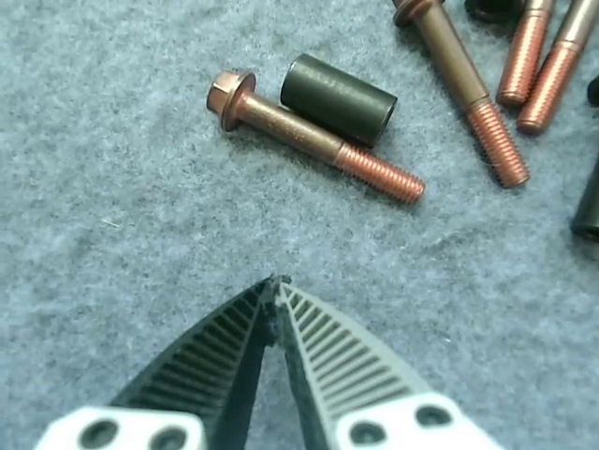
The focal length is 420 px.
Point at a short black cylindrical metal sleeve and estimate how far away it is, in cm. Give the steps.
Location: (337, 86)
Opposite edges: (285, 76), (385, 124)
Size in the image = √((385 − 285)² + (124 − 76)²) = 111 px
Real size ≈ 3.5 cm
Distance from the camera = focal length × real size / size in the image = 420 × 3.5 / 111 = 13.2 cm
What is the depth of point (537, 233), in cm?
13.6
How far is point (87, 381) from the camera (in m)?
0.140
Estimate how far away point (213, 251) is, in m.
0.142
